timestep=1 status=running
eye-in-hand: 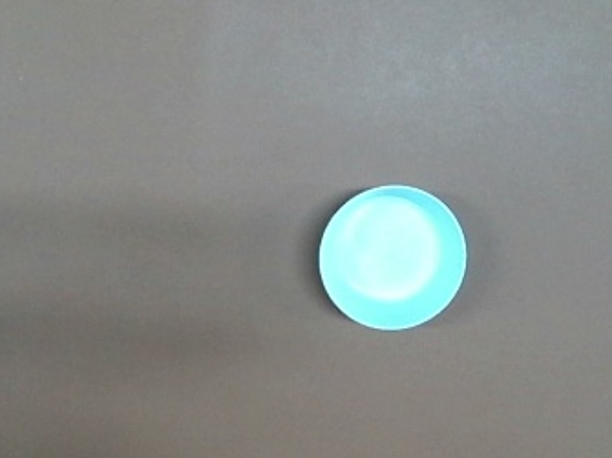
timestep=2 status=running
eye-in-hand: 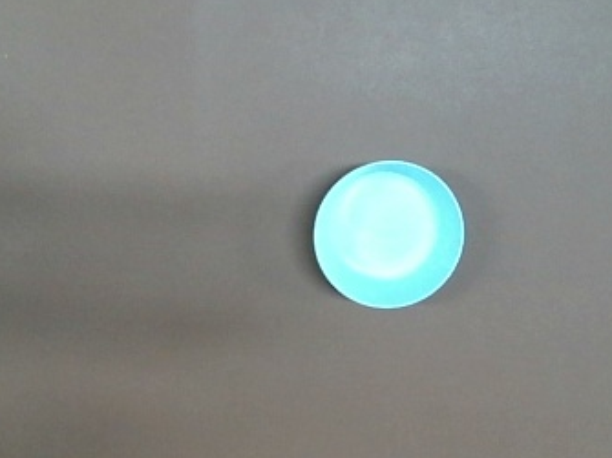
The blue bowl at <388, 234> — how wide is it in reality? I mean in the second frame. 0.123 m
